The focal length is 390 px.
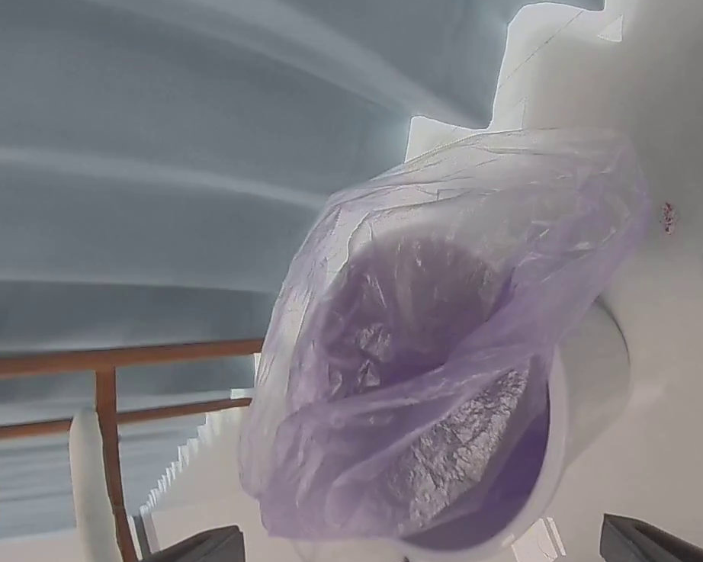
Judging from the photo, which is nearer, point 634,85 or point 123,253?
point 634,85

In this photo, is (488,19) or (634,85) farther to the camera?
(488,19)

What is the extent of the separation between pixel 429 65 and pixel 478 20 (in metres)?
0.100

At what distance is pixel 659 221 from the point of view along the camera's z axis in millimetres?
324

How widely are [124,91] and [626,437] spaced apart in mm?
622

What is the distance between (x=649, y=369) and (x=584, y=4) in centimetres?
41.4

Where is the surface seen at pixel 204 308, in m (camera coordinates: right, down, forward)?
(-0.230, 0.038, 0.612)

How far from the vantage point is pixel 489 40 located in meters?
0.440

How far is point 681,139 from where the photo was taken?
309 millimetres

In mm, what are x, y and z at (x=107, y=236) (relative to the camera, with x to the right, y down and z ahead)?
(-327, -67, 502)

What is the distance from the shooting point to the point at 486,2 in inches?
16.51

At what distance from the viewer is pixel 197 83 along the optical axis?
0.406 m

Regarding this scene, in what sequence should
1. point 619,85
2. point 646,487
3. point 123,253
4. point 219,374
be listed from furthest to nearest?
1. point 219,374
2. point 123,253
3. point 619,85
4. point 646,487

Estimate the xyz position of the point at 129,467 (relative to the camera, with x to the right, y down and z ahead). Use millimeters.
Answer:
(-978, 745, 1489)

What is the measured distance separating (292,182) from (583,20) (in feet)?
1.396

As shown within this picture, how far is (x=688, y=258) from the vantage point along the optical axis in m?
0.296

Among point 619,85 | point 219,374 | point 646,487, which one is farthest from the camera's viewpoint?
point 219,374

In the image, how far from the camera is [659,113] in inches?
12.96

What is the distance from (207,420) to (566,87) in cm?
136.5

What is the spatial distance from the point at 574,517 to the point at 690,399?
18.1 centimetres

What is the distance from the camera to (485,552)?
0.618ft

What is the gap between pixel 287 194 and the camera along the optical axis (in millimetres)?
514
